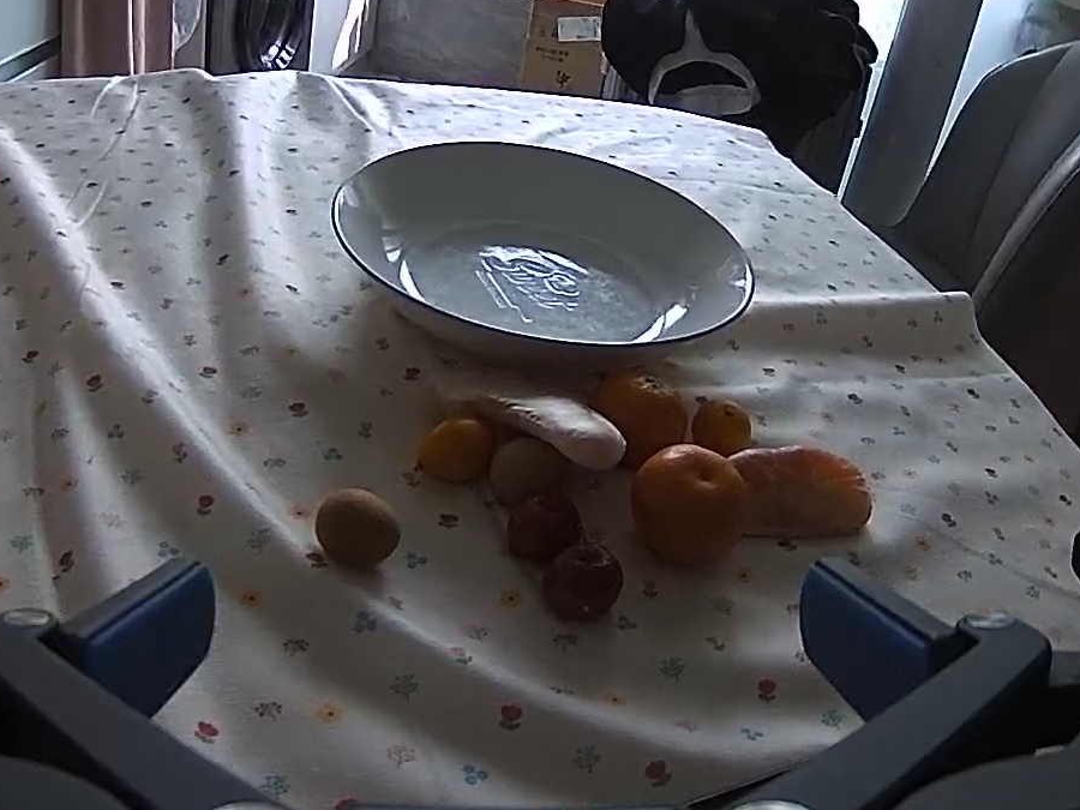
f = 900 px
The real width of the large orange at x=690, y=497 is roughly 4.1 centimeters.
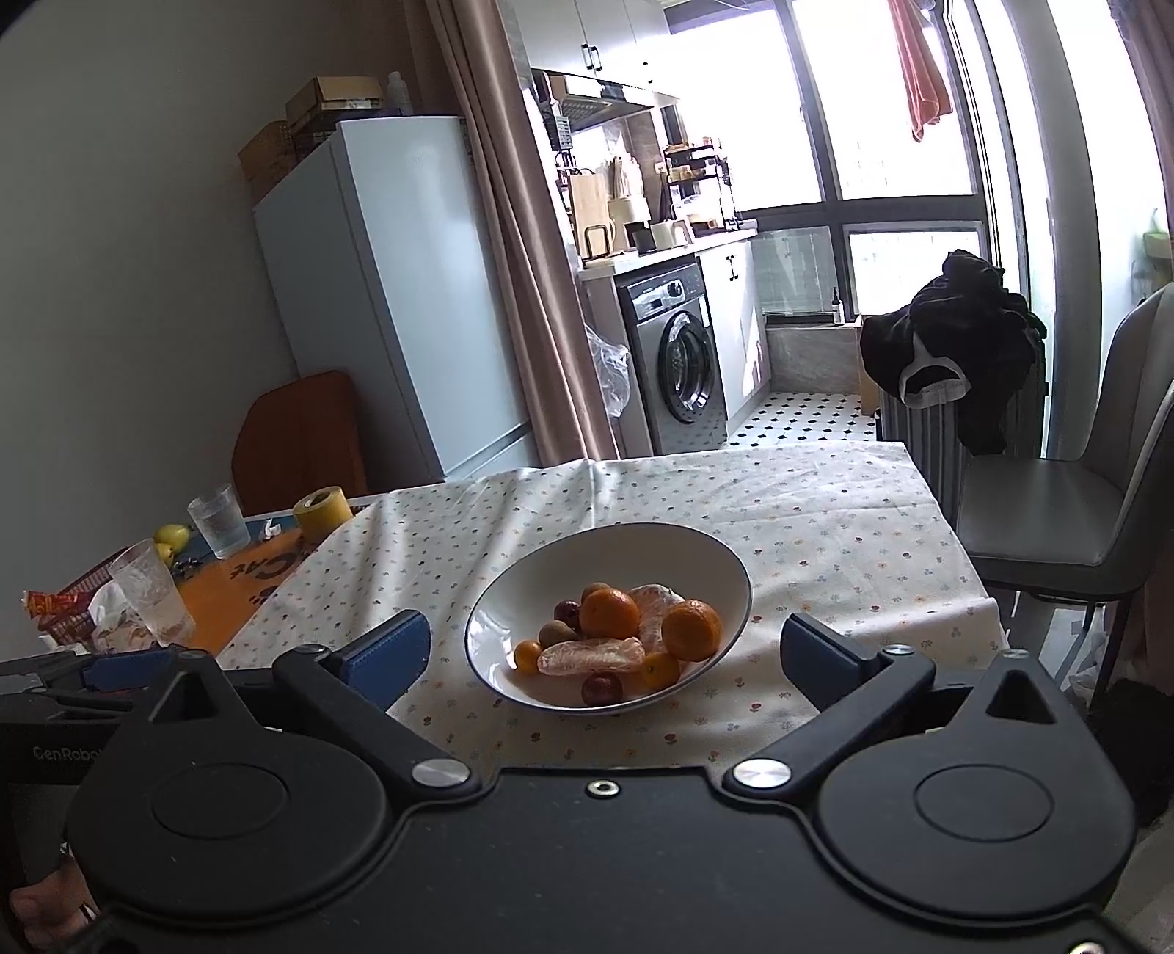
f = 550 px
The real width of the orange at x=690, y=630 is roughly 3.7 centimeters.
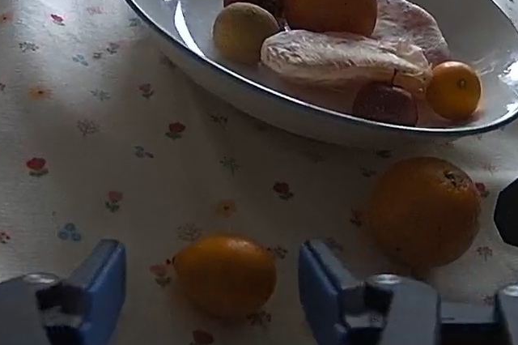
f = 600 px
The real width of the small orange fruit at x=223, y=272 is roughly 2.7 centimeters.
